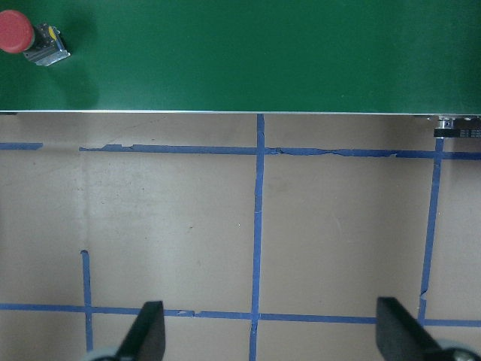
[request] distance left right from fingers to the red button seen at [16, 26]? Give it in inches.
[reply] Roughly 9.3 inches left.
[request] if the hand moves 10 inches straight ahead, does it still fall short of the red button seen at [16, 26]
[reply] no
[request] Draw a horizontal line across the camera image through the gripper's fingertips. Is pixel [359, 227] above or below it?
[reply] In the camera image, pixel [359, 227] is above the gripper's fingertips.
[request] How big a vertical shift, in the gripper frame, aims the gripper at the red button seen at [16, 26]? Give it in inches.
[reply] Move 7.4 inches up.
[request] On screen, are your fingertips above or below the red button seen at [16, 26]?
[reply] The fingertips appear below the red button seen at [16, 26] in the camera image.
